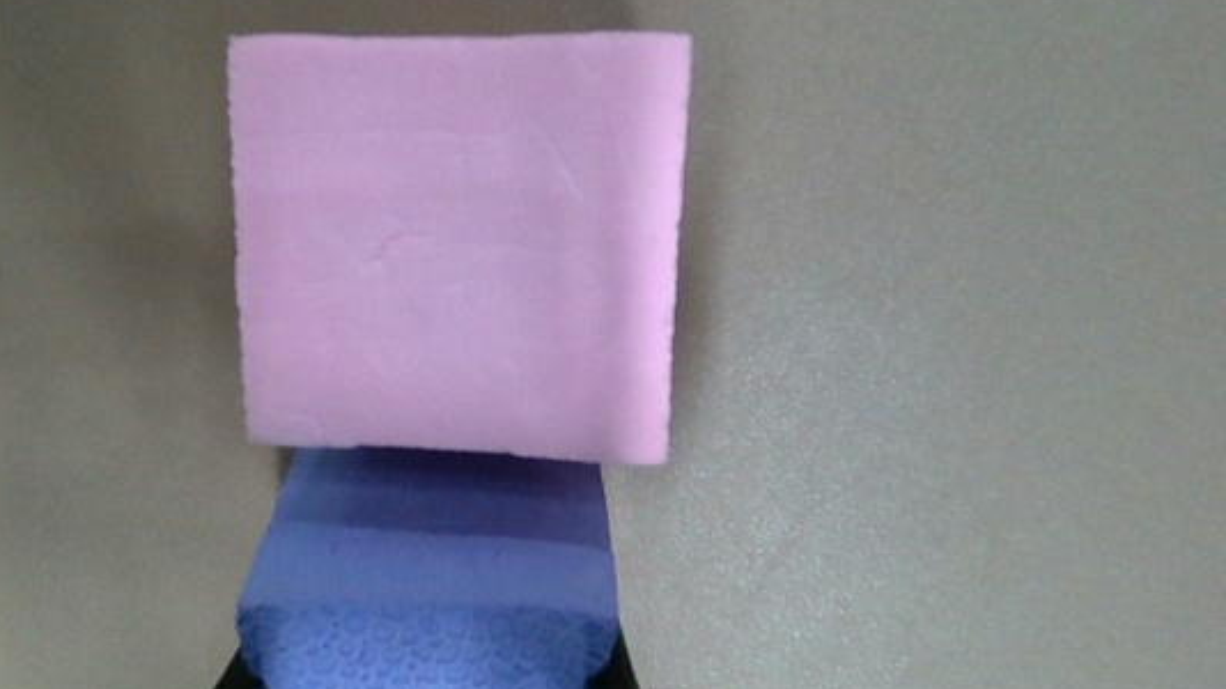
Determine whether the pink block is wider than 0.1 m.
no
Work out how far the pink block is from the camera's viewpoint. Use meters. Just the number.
0.119
